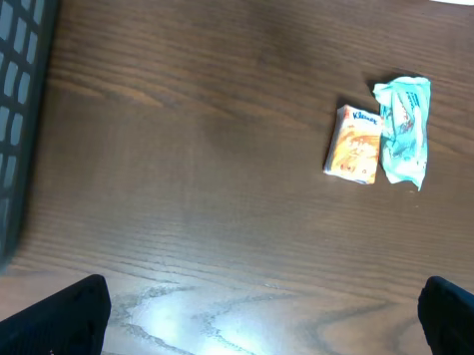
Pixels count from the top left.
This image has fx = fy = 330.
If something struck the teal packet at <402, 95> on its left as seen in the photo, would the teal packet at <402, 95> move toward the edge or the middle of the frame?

the edge

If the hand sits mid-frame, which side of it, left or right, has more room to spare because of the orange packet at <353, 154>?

left

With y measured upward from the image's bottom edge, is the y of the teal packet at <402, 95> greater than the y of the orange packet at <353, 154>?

yes

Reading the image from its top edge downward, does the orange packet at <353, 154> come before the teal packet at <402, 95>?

no

